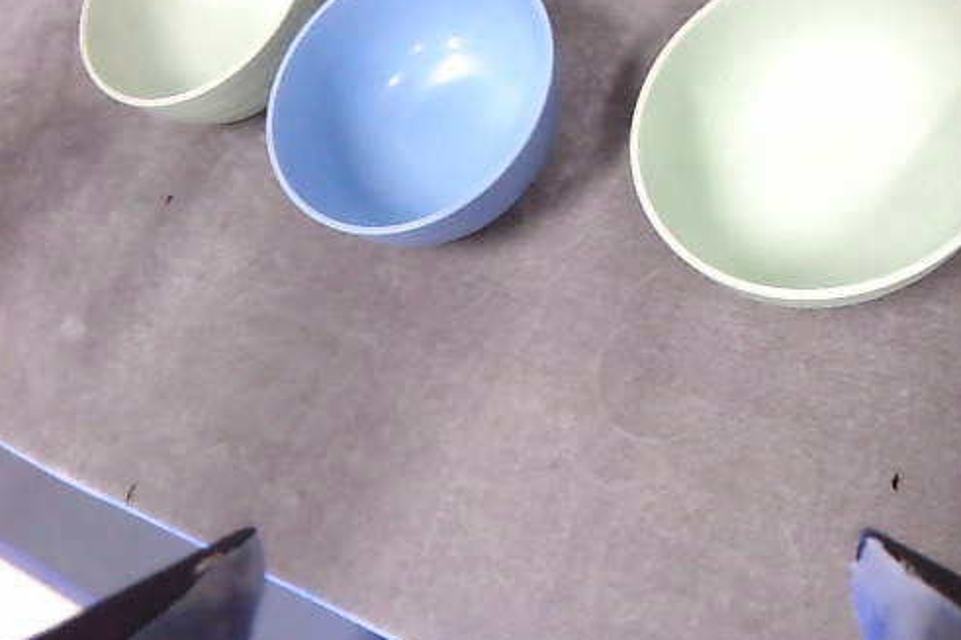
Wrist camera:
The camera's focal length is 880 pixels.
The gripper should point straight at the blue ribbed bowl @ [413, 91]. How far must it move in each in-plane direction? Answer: Left 3 inches, then up 2 inches
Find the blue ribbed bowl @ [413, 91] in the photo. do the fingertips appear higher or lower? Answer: Lower
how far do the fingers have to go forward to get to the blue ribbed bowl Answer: 13 inches
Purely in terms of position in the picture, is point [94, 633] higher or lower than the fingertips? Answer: Lower
